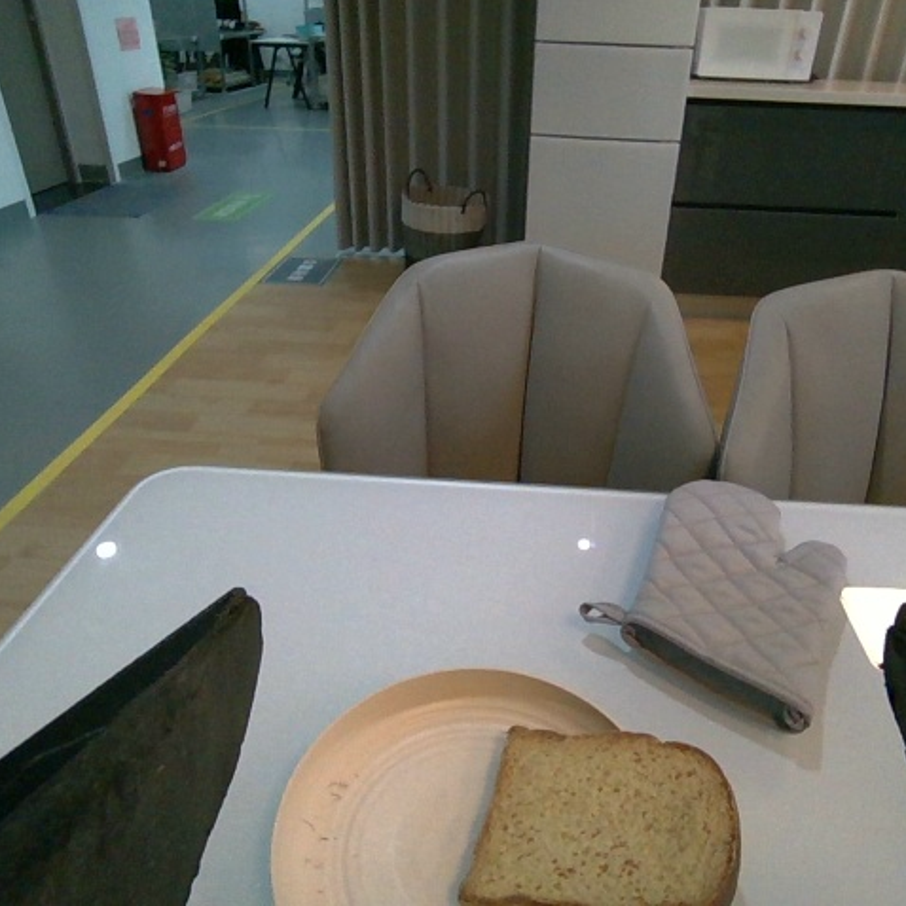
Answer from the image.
Input: What two moves in the plane perpendicular to the gripper's axis would put the TCP in line with the bread @ (605, 821) in mm? No need to be exact.
Output: right by 49, down by 308
Input: How far ahead of the fingertips is the bread @ (605, 821), measured along the gripper's pointing direction in mm? No need to be exact. Number only.
Output: 181
